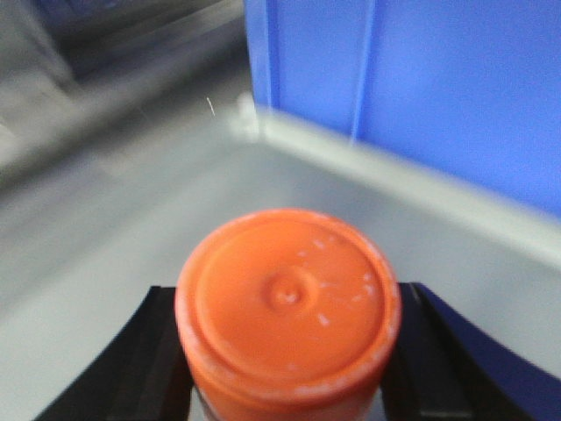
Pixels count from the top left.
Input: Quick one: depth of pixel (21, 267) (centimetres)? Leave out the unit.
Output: 22.8
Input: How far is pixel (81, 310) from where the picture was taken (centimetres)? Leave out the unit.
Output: 21.0
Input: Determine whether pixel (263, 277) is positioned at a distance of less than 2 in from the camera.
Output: No.
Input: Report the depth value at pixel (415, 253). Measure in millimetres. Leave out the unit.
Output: 239
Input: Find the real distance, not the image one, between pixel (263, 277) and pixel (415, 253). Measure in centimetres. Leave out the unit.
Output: 17.4
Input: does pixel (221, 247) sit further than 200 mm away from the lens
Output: No.
